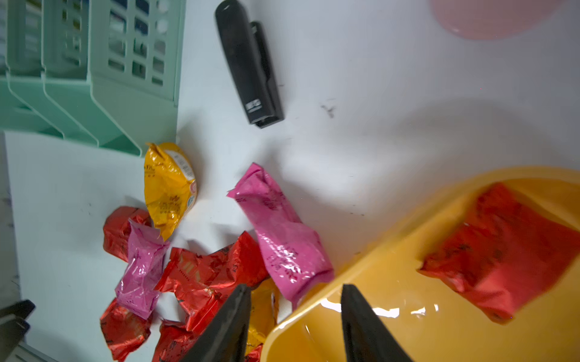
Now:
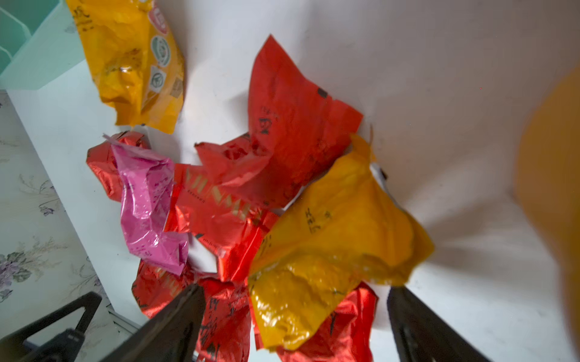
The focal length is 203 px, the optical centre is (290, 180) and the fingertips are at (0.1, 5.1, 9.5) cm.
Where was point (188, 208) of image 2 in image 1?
[177, 282]
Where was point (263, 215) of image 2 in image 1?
[221, 294]
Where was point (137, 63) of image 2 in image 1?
[177, 209]
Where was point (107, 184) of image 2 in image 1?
[110, 242]
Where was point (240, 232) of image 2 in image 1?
[206, 302]
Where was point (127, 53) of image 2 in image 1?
[172, 199]
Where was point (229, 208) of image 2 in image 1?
[203, 287]
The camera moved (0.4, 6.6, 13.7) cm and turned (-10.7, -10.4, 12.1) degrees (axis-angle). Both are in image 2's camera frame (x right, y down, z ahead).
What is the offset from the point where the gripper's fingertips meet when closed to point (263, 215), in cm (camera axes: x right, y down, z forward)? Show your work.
In image 1: (221, 294)
Lens distortion: small, but non-square pixels can throw off triangulation
Estimated depth ~ 13.2 cm
Right of the camera ~ -1.7 cm
Down from the camera ~ 2.1 cm
Offset = (right, down, depth) - fingertips = (-1.7, 2.1, 13.2) - (0.1, 5.1, 9.5) = (-1.8, -3.0, 3.7) cm
Between the fingers? no
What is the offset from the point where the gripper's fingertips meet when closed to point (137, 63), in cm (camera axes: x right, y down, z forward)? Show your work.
In image 1: (177, 209)
Lens distortion: small, but non-square pixels can throw off triangulation
Estimated depth ~ 10.9 cm
Right of the camera ~ -8.2 cm
Down from the camera ~ -5.8 cm
Offset = (right, down, depth) - fingertips = (-8.2, -5.8, 10.9) - (0.1, 5.1, 9.5) = (-8.3, -10.9, 1.4) cm
Between the fingers? no
